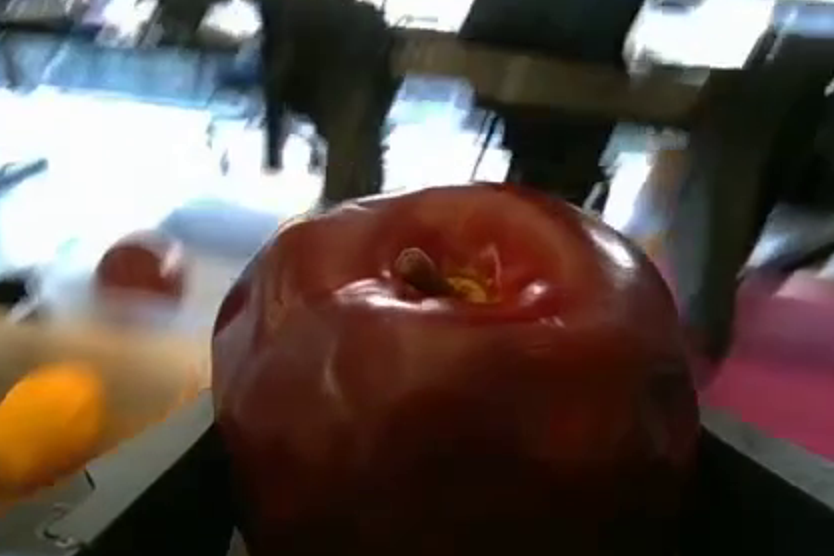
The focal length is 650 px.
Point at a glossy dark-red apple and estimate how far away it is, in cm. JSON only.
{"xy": [455, 413], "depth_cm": 7.8}
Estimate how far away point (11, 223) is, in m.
2.437
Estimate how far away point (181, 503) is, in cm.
7.3
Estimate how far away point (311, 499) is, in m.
0.081
